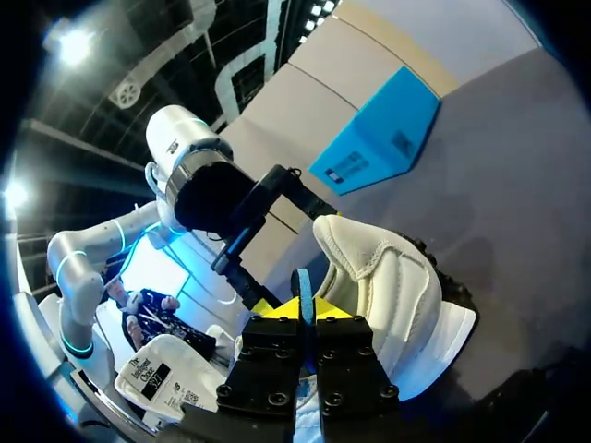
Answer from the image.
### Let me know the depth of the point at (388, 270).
3.7 in

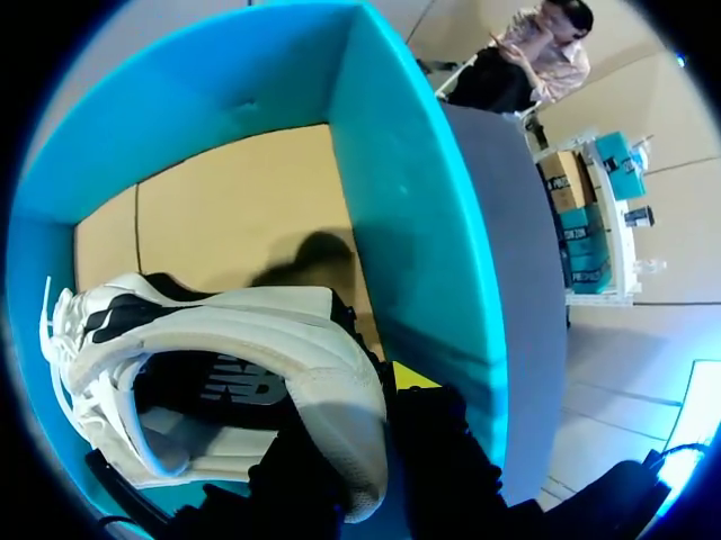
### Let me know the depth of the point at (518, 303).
10.2 in

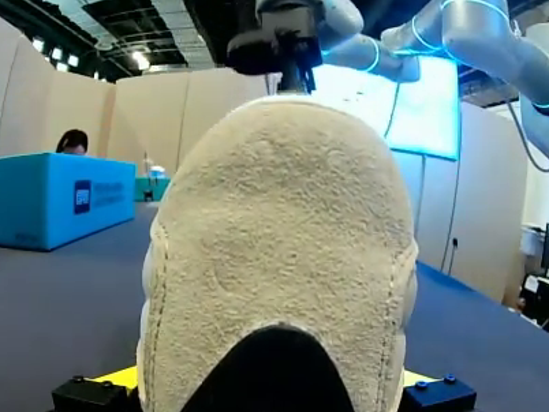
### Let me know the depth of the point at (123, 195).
23.6 in

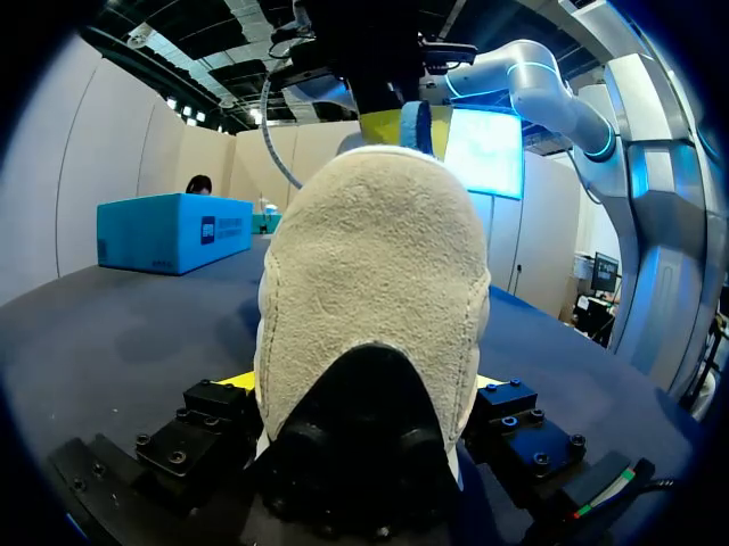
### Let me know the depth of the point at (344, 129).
80.8 in

